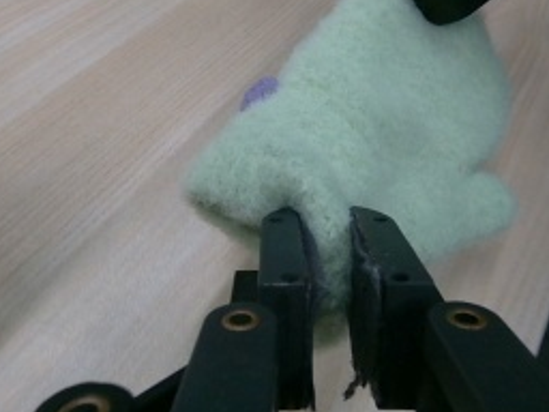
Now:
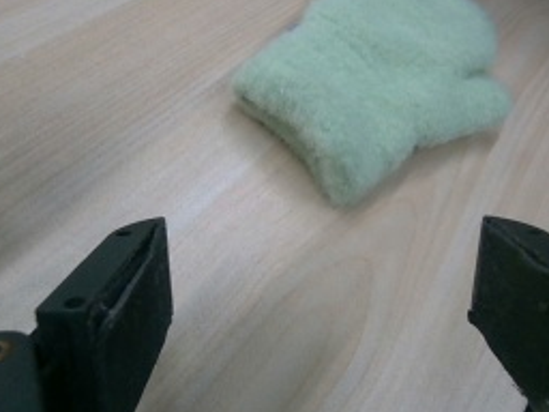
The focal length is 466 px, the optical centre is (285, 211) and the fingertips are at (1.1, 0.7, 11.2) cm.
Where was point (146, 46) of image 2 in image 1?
[104, 114]
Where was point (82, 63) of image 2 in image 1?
[42, 142]
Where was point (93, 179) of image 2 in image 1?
[60, 262]
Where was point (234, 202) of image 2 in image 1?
[202, 265]
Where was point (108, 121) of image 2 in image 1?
[71, 199]
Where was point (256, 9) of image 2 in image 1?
[211, 58]
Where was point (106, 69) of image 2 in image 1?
[65, 145]
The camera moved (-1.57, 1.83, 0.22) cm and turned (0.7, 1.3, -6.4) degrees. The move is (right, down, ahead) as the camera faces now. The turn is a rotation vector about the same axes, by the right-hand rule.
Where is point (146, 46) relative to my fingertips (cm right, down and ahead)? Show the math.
Match in image 1: (104, 114)
Lens distortion: small
With the camera's turn undone = (104, 114) rotated by (-0.7, -1.3, 6.4) degrees = (104, 99)
Parallax in y = 99 - 46 = 53 px
Pixels from centre = 99 - 211 = -112 px
Depth = (focal length × move down - pixels from centre × move ahead) / parallax = (466 × 1.83 - (-112) × 0.22) / 53 = (852.78 - (-24.64)) / 53 = 877.42 / 53 = 16.6 cm
Right of the camera = (x - centre x) × depth / focal length = (146 - 285) × 16.6 / 466 = -5.0 cm
Down from the camera = (y - centre y) × depth / focal length = (46 - 211) × 16.6 / 466 = -5.9 cm
From the fingertips = (right, down, depth) - fingertips = (-5.0, -5.9, 16.6) - (1.1, 0.7, 11.2) = (-6.1, -6.6, 5.4) cm
If I closed now, would that point be between the fingertips? no
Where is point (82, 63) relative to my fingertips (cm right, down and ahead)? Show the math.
Match in image 1: (42, 142)
Lens distortion: small
With the camera's turn undone = (42, 142) rotated by (-0.7, -1.3, 6.4) degrees = (38, 120)
Parallax in y = 120 - 63 = 57 px
Pixels from centre = 120 - 211 = -91 px
Depth = (focal length × move down - pixels from centre × move ahead) / parallax = (466 × 1.83 - (-91) × 0.22) / 57 = (852.78 - (-20.02)) / 57 = 872.8 / 57 = 15.3 cm
Right of the camera = (x - centre x) × depth / focal length = (82 - 285) × 15.3 / 466 = -6.7 cm
Down from the camera = (y - centre y) × depth / focal length = (63 - 211) × 15.3 / 466 = -4.9 cm
From the fingertips = (right, down, depth) - fingertips = (-6.7, -4.9, 15.3) - (1.1, 0.7, 11.2) = (-7.8, -5.6, 4.1) cm
If I closed now, would that point be between the fingertips? no
